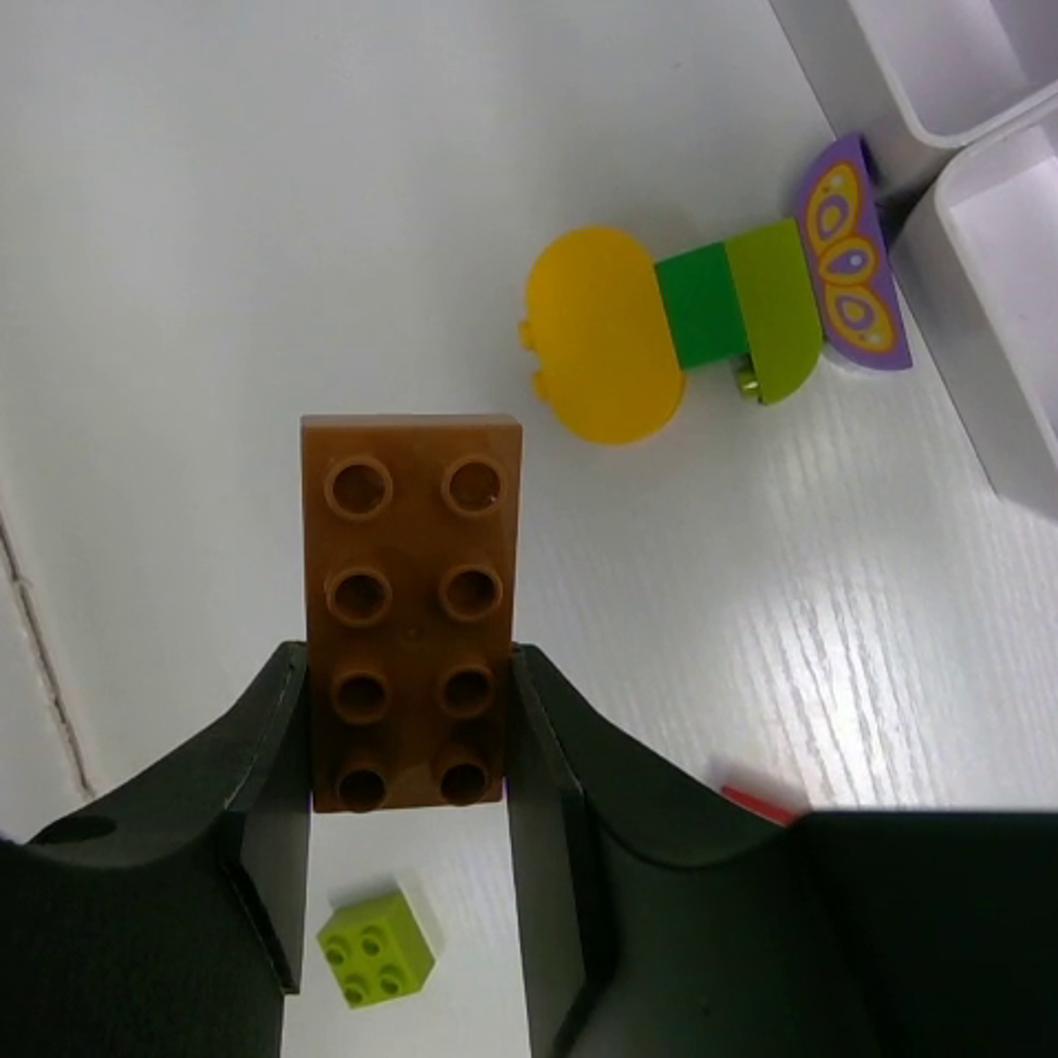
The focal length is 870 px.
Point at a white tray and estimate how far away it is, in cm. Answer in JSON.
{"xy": [1008, 254], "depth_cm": 23.9}
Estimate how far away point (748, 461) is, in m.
0.27
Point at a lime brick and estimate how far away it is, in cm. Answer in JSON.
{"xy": [375, 948], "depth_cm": 32.1}
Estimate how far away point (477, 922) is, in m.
0.32
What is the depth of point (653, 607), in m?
0.29
